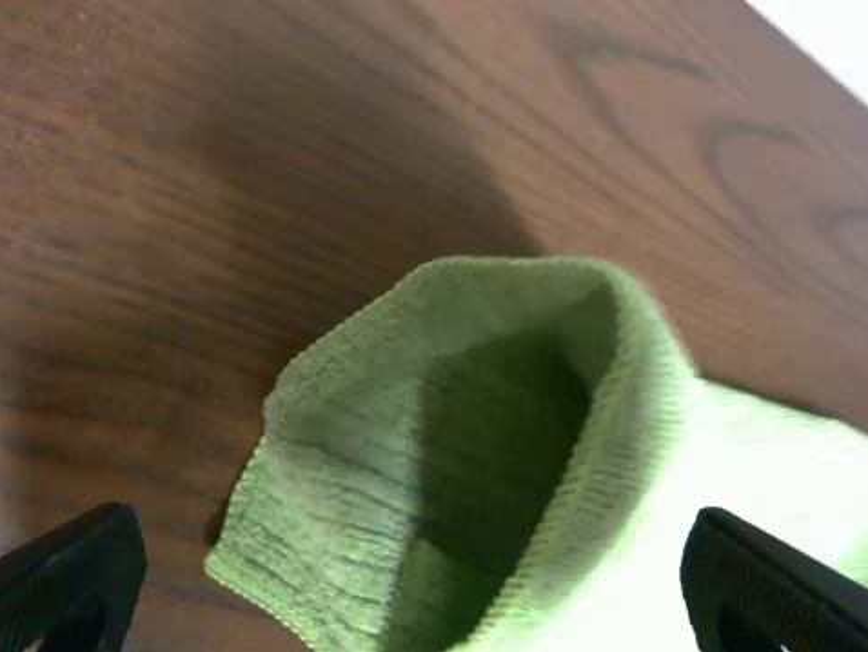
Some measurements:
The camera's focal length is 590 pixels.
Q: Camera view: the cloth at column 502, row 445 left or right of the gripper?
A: Right, no doubt.
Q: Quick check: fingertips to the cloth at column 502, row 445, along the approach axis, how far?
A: The cloth at column 502, row 445 is 8.1 cm ahead.
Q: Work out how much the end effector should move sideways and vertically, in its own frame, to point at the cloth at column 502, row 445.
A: You'd move 3.1 cm to the right and 4.4 cm down.
